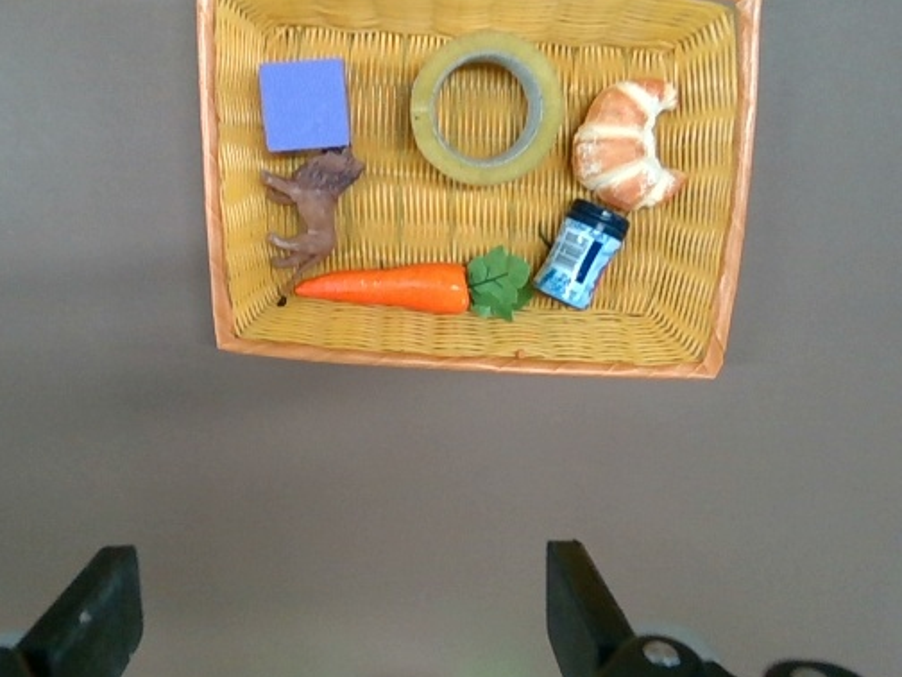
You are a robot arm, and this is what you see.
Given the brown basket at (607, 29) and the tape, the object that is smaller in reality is the tape.
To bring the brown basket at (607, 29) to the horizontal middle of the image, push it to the left.
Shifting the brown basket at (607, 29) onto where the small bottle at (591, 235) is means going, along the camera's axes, 1 cm to the left, 15 cm down and 1 cm forward.
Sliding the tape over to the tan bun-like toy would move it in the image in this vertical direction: down.
